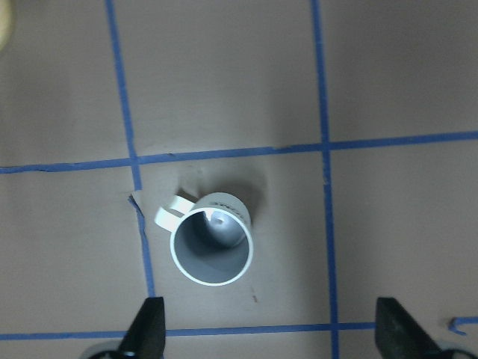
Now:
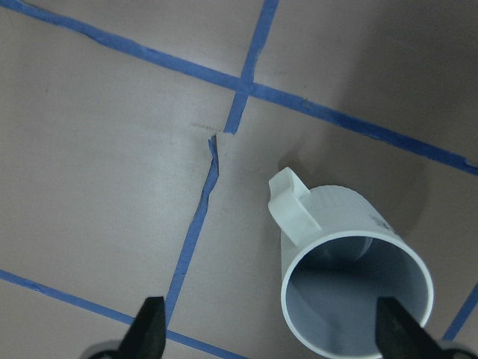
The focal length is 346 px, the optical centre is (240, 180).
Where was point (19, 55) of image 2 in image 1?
[8, 197]
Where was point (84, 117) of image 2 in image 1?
[56, 216]
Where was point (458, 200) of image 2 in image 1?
[283, 171]
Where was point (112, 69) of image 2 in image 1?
[60, 182]
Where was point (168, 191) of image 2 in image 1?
[120, 239]
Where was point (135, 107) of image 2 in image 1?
[81, 198]
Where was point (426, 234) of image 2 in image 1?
[278, 198]
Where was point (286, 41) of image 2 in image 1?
[144, 128]
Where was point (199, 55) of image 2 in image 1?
[102, 155]
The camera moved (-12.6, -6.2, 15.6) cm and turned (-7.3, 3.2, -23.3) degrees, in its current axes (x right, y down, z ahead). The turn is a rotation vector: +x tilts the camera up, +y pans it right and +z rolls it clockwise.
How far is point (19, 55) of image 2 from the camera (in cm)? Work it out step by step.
Match in image 1: (8, 197)
Lens distortion: small
Without the rotation = (8, 197) rotated by (7.3, -3.2, 23.3) degrees = (-3, 51)
Shift in x = -3 - 19 = -22 px
Pixels from centre = -3 - 240 = -243 px
Depth = (focal length × move right - pixels from centre × move ahead) / shift = (346 × (-12.6) - (-243) × 15.6) / (-22) = (-4359.6 - (-3790.8)) / (-22) = -568.8 / (-22) = 25.9 cm
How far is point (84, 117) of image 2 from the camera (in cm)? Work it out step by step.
Match in image 1: (56, 216)
Lens distortion: small
Without the rotation = (56, 216) rotated by (7.3, -3.2, 23.3) degrees = (39, 91)
Shift in x = 39 - 84 = -45 px
Pixels from centre = 39 - 240 = -201 px
Depth = (focal length × move right - pixels from centre × move ahead) / shift = (346 × (-12.6) - (-201) × 15.6) / (-45) = (-4359.6 - (-3135.6)) / (-45) = -1224 / (-45) = 27.2 cm
